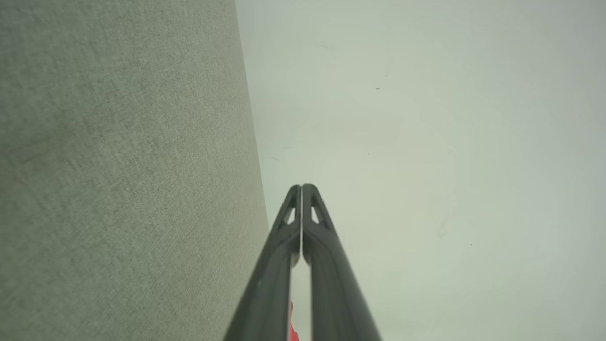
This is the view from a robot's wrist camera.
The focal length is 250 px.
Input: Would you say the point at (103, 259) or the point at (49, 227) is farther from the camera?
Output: the point at (103, 259)
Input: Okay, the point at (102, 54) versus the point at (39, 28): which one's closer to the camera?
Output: the point at (39, 28)
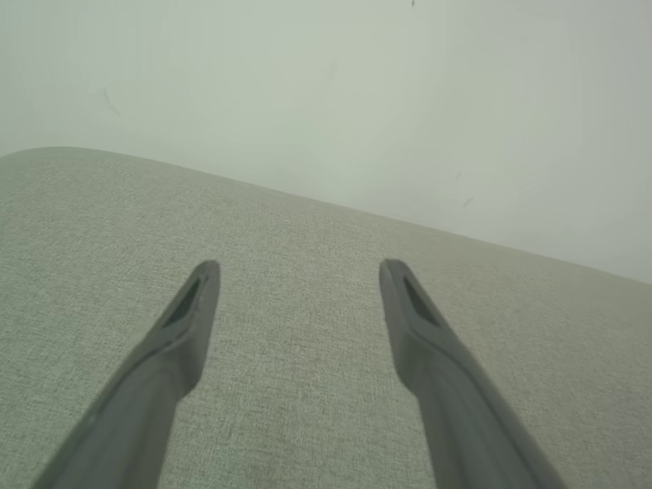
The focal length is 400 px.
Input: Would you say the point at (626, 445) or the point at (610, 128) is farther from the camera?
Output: the point at (610, 128)
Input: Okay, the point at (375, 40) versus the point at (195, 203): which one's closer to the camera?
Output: the point at (195, 203)
